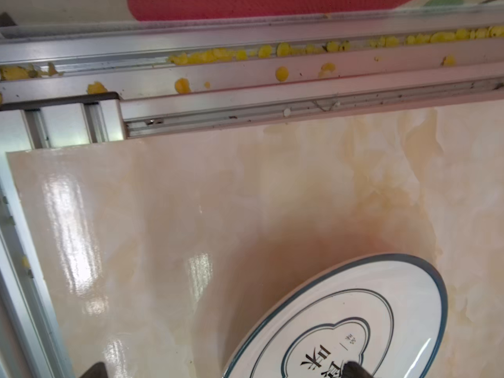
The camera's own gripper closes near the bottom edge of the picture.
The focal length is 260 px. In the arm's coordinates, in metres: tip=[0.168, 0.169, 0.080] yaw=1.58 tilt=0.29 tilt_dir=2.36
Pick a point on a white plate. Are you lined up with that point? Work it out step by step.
White plate: at (366, 314)
Going straight down, the gripper lands at: (200, 284)
Gap right in the image: about 0.105 m
Gap up in the image: about -0.024 m
Image right, in the arm's axes = (cos(yaw), sin(yaw)) = (cos(1.58), sin(1.58)) = (-0.009, 1.000)
Image up, in the arm's axes = (-sin(yaw), cos(yaw)) = (-1.000, -0.009)
Move = gap right * image right + gap up * image up = 0.105 * (-0.009, 1.000) + (-0.024) * (-1.000, -0.009) = (0.023, 0.105) m
New position = tip + move = (0.168, 0.169) + (0.023, 0.105) = (0.191, 0.274) m
Length of the move = sqrt(0.023^2 + 0.105^2) = 0.107 m
Lined up (within 0.02 m)? 0.107 >= 0.02, so no
